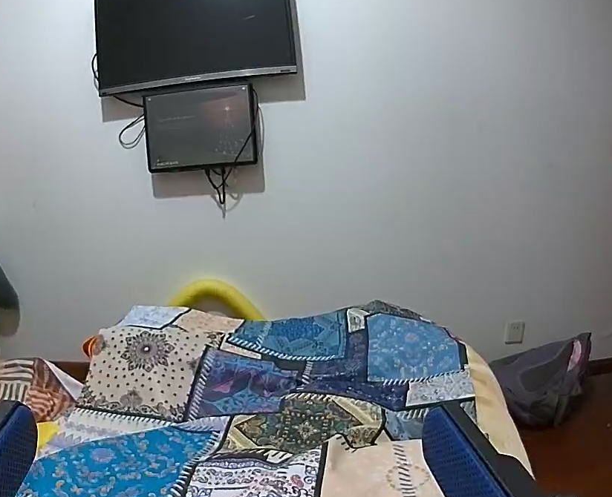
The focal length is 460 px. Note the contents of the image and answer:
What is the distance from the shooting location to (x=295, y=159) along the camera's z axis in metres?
1.641

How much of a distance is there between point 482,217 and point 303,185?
70.3 cm

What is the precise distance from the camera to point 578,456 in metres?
1.299

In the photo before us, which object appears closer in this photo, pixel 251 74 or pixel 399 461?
pixel 399 461

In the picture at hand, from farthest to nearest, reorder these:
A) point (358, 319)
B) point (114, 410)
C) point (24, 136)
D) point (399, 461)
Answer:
point (24, 136), point (358, 319), point (114, 410), point (399, 461)

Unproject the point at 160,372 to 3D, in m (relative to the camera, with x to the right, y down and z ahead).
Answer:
(-0.270, 0.232, 0.808)

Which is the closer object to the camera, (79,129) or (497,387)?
(497,387)

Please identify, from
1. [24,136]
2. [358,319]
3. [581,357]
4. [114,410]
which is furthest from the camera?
[24,136]

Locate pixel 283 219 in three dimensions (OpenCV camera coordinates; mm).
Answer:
(-82, -107, 1679)

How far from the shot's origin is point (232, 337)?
956 mm

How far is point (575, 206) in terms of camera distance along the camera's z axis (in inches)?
66.49

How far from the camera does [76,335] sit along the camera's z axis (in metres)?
1.739

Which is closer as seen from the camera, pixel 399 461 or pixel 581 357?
pixel 399 461

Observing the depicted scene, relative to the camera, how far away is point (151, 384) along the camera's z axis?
787 mm

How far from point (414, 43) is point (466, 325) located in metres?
1.104

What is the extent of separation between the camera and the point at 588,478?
1.185 meters

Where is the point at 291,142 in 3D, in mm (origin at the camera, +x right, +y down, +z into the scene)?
(-46, -381, 1630)

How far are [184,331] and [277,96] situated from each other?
998mm

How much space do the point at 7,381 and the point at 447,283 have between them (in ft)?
5.135

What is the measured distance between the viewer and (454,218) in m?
1.692

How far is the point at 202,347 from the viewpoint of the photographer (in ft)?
2.926

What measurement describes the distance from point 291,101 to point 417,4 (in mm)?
639

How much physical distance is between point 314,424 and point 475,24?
5.253 feet
